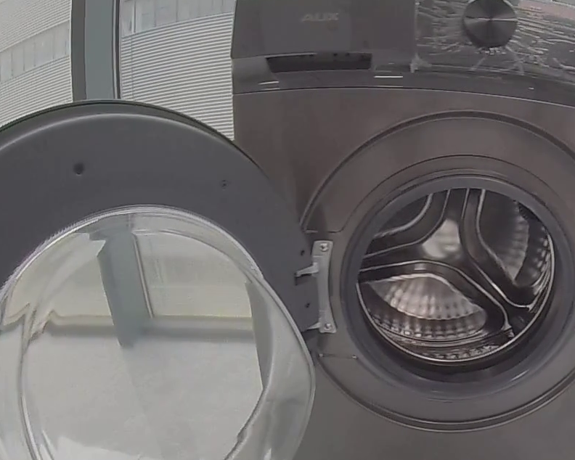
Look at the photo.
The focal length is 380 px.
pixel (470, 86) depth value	39.3 centimetres
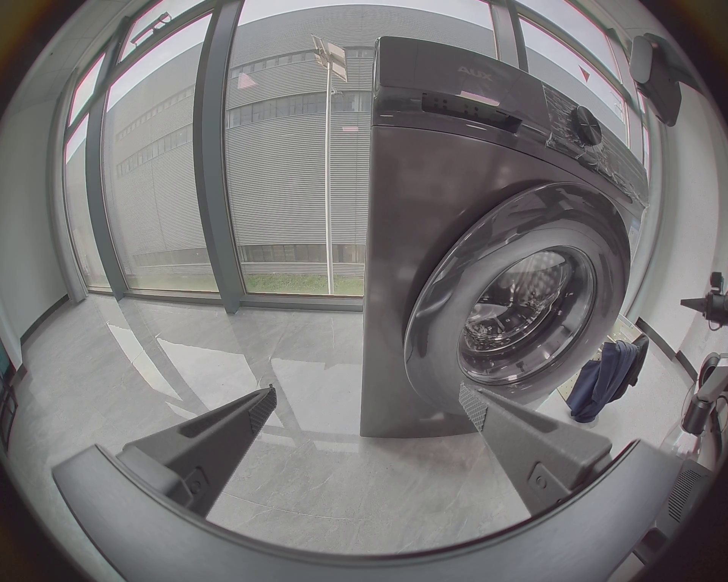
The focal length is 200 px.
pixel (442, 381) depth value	31.4 centimetres
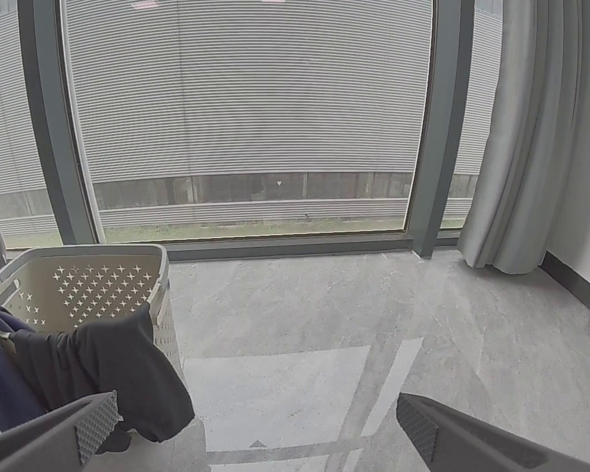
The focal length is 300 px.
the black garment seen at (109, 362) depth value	36.9 centimetres
